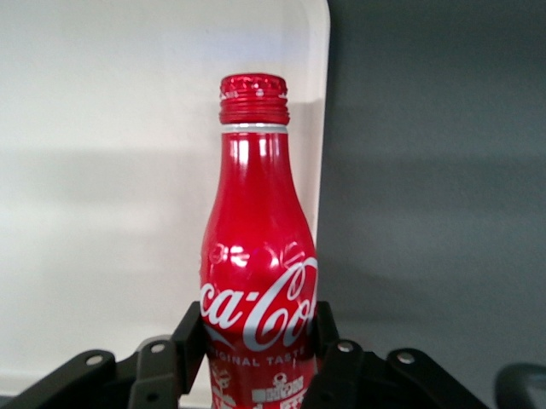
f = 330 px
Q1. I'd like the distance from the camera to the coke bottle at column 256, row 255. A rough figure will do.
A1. 116 mm

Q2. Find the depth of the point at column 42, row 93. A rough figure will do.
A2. 189 mm

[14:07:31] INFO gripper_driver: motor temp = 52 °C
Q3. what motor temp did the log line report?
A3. the log says the motor temp was 52 °c.

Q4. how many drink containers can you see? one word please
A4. one

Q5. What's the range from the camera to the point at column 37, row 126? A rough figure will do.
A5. 194 mm

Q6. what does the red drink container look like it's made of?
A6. shiny metal, probably aluminum

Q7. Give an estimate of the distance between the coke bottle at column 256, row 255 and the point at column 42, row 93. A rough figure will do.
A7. 170 mm

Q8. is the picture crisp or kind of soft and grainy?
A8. a bit soft and grainy

